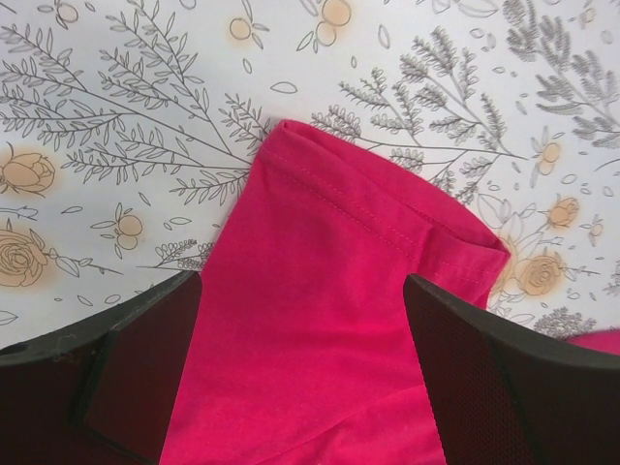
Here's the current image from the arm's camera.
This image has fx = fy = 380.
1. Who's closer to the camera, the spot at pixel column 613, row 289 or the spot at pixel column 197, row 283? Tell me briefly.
It's the spot at pixel column 197, row 283.
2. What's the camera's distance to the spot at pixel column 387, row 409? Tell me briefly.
Its depth is about 226 mm.
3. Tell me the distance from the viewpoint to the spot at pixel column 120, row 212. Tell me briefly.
Approximately 168 mm.
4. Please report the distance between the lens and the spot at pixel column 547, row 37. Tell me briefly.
186 mm from the camera.
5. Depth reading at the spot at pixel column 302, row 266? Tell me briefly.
The spot at pixel column 302, row 266 sits about 191 mm away.
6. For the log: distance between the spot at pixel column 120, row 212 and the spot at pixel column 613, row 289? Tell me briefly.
About 298 mm apart.
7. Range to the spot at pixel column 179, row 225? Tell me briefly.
Roughly 175 mm.
